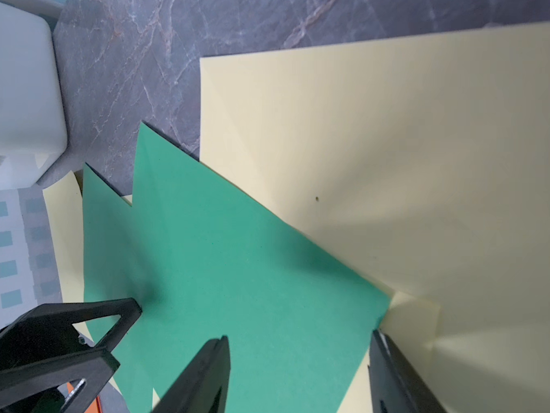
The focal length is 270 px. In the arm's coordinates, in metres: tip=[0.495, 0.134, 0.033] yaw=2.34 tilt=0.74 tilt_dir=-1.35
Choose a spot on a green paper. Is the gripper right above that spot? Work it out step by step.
Green paper: at (218, 270)
Going straight down, the gripper lands at: (329, 333)
Error right in the image ≈ -0.073 m
Error up in the image ≈ 0.009 m
Image right, in the arm's axes = (cos(yaw), sin(yaw)) = (cos(2.34), sin(2.34)) = (-0.696, 0.718)
Image up, in the arm's axes = (-sin(yaw), cos(yaw)) = (-0.718, -0.696)
Move = error right × image right + error up × image up = -0.073 × (-0.696, 0.718) + 0.009 × (-0.718, -0.696) = (0.044, -0.059) m
Target = tip + move = (0.495, 0.134) + (0.044, -0.059) = (0.539, 0.075) m
Length of the move = √(0.044² + (-0.059)²) = 0.074 m
Lined up (within 0.02 m)? 0.074 ≥ 0.02, so no
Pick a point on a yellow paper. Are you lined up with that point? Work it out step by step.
Yellow paper: at (478, 161)
Going straight down, the gripper lands at: (329, 333)
Error right in the image ≈ 0.048 m
Error up in the image ≈ 0.064 m
Image right, in the arm's axes = (cos(yaw), sin(yaw)) = (cos(2.34), sin(2.34)) = (-0.696, 0.718)
Image up, in the arm's axes = (-sin(yaw), cos(yaw)) = (-0.718, -0.696)
Move = error right × image right + error up × image up = 0.048 × (-0.696, 0.718) + 0.064 × (-0.718, -0.696) = (-0.079, -0.010) m
Target = tip + move = (0.495, 0.134) + (-0.079, -0.010) = (0.416, 0.124) m
Length of the move = √((-0.079)² + (-0.010)²) = 0.080 m
Lined up (within 0.02 m)? 0.080 ≥ 0.02, so no
